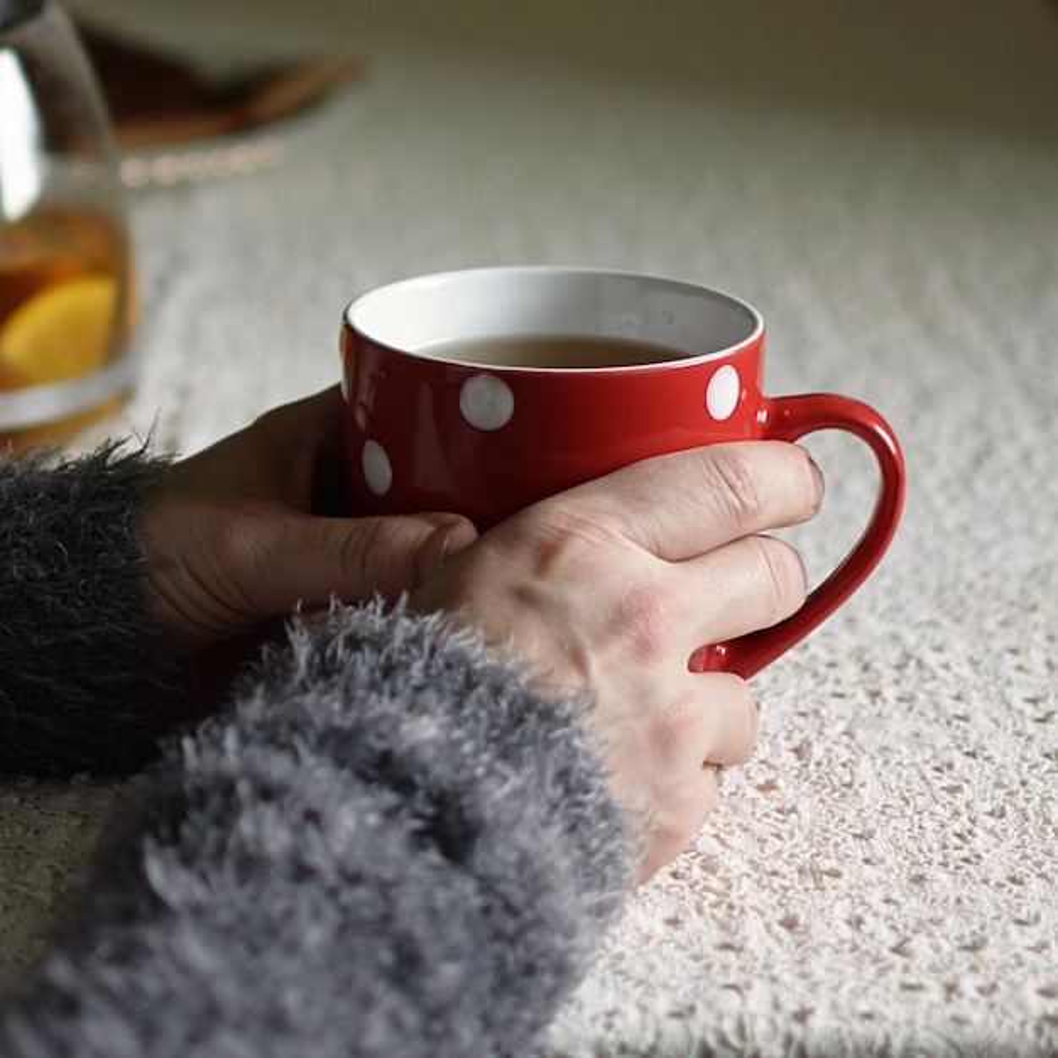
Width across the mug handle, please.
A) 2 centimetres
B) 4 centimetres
B
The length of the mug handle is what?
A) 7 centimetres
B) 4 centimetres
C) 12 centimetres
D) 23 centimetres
A
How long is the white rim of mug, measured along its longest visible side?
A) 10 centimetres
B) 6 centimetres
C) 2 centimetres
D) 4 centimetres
A
